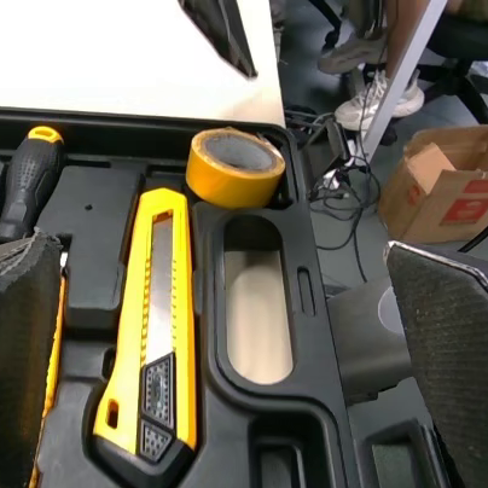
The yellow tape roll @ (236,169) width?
About 4.4 centimeters.
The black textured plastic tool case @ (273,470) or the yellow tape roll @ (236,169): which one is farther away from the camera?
The yellow tape roll.
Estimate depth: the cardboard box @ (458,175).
About 98.5 centimeters.
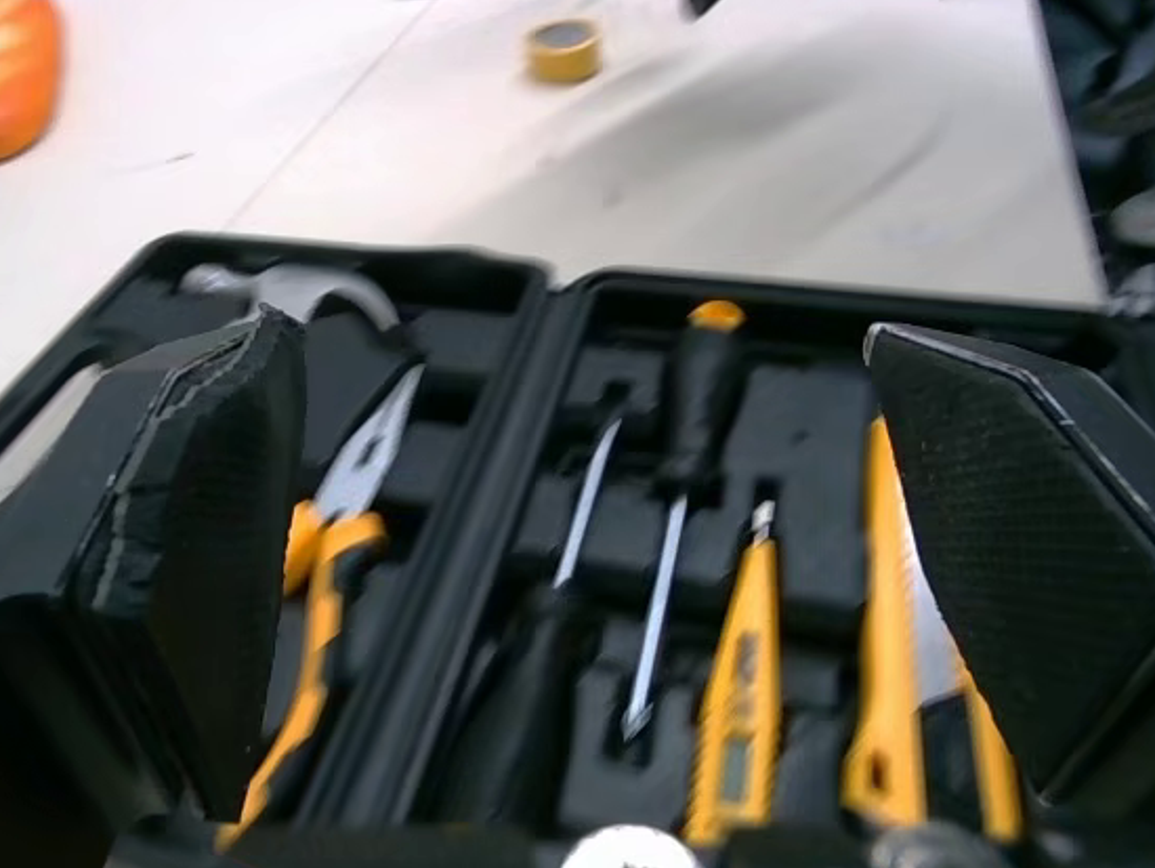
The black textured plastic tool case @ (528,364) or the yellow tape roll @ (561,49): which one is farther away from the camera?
The yellow tape roll.
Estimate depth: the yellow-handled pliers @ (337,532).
About 23.3 centimeters.
